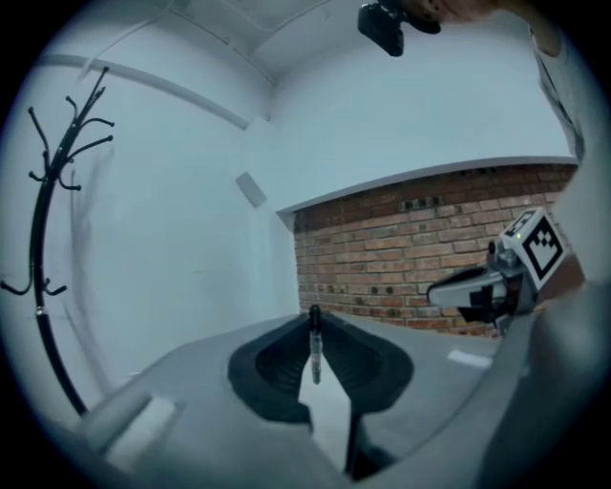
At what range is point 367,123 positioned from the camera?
567 mm

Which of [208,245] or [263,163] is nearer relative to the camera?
[208,245]

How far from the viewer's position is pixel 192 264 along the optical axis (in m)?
0.567

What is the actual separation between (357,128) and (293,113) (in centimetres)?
57.8

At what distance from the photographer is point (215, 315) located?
61.5 cm

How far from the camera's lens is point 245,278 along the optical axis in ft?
2.623

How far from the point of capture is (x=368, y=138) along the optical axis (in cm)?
56.6

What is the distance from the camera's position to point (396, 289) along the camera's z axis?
0.614 m

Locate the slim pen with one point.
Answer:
(314, 349)

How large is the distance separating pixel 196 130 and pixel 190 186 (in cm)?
37.2

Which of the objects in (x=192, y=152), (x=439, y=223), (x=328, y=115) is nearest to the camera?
(x=439, y=223)

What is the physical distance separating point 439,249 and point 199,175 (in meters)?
1.234

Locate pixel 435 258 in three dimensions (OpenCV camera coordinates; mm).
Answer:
(560, 64, 526)

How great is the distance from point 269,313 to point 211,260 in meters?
0.450

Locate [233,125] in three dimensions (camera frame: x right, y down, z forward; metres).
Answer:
(-0.542, -0.836, 0.776)

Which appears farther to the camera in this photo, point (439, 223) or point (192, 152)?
point (192, 152)

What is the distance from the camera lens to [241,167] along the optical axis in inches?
30.97

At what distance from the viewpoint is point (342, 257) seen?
777mm
